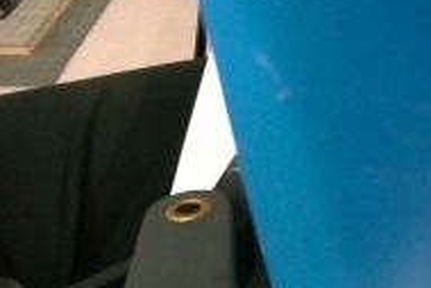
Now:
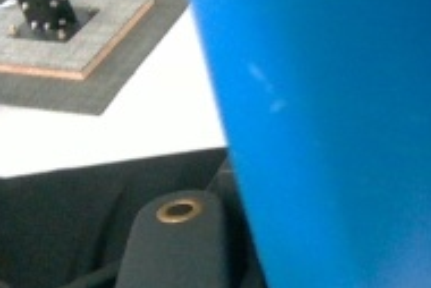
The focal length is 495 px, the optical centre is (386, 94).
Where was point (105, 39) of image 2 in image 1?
[46, 13]
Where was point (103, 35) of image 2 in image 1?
[43, 9]
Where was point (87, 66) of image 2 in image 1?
[31, 41]
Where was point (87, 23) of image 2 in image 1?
out of view
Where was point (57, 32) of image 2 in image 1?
out of view
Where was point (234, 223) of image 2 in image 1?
on the gripper
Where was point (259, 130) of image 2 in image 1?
on the gripper
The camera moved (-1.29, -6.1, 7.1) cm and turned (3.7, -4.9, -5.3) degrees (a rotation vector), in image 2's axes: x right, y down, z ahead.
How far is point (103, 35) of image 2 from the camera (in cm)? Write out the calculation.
In image 1: (43, 9)
Lens distortion: too large to triangulate
Depth by eye ≈ 140.5 cm
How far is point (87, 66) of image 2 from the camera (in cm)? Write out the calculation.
In image 1: (31, 41)
Lens distortion: too large to triangulate
Depth by eye ≈ 129.8 cm
